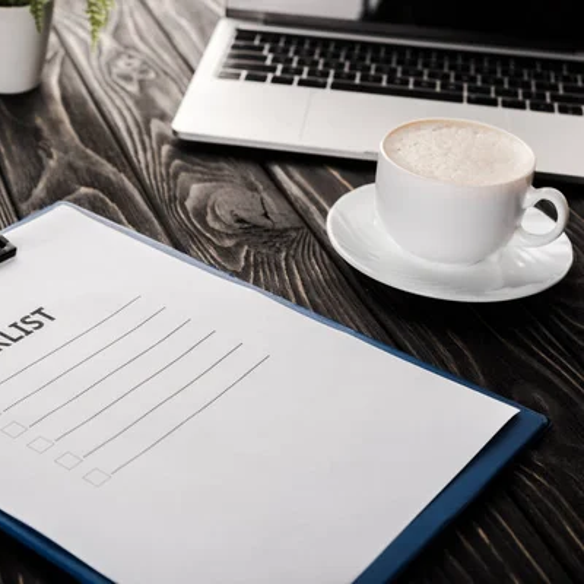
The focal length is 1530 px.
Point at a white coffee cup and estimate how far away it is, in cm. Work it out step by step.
Pixel: (456, 194)
Endpoints: (377, 173), (568, 213)
Size in pixels = √((568 - 377)² + (213 - 173)²) = 195 px
Actual size ≈ 11.5 cm
Depth = focal length · actual size / size in pixels = 1530 · 11.5 / 195 = 90.2 cm
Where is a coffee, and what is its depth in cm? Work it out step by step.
Pixel: (459, 152)
Endpoints: (384, 142), (533, 162)
Size in pixels = √((533 - 384)² + (162 - 142)²) = 150 px
Actual size ≈ 9.0 cm
Depth = focal length · actual size / size in pixels = 1530 · 9.0 / 150 = 91.8 cm
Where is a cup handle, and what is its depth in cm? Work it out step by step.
Pixel: (559, 216)
Endpoints: (535, 246), (554, 189)
Size in pixels = √((554 - 535)² + (246 - 189)²) = 60 px
Actual size ≈ 3.5 cm
Depth = focal length · actual size / size in pixels = 1530 · 3.5 / 60 = 89.2 cm
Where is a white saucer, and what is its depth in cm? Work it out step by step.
Pixel: (444, 278)
Endpoints: (330, 237), (561, 278)
Size in pixels = √((561 - 330)² + (278 - 237)²) = 235 px
Actual size ≈ 14.0 cm
Depth = focal length · actual size / size in pixels = 1530 · 14.0 / 235 = 91.1 cm
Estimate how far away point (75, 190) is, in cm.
101.2
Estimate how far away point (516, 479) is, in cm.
78.0
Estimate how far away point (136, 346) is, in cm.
83.0
